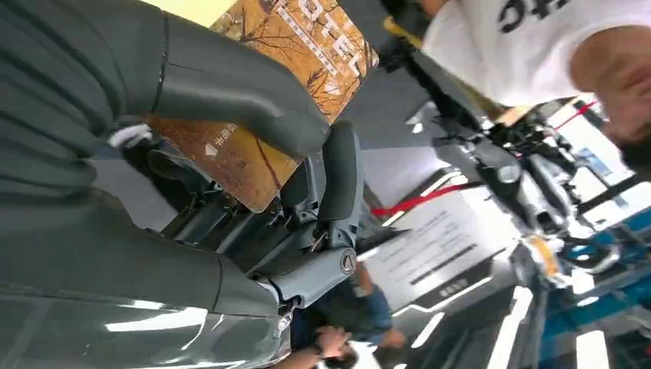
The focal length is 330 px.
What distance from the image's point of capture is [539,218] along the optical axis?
1.610 metres

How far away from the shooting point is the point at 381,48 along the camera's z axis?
207.7 cm

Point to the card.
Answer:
[321, 60]
